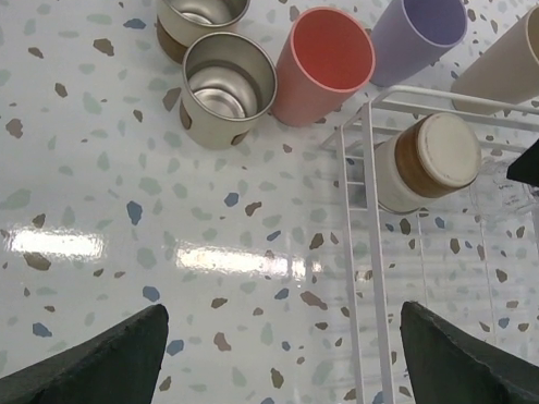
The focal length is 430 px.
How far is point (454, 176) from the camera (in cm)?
34.8
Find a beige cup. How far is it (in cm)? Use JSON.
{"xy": [430, 160], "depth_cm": 34.2}
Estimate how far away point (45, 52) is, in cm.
36.9
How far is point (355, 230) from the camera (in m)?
0.457
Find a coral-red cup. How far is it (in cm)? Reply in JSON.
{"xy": [327, 57], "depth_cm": 40.4}
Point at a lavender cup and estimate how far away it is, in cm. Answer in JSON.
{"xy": [436, 12], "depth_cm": 43.7}
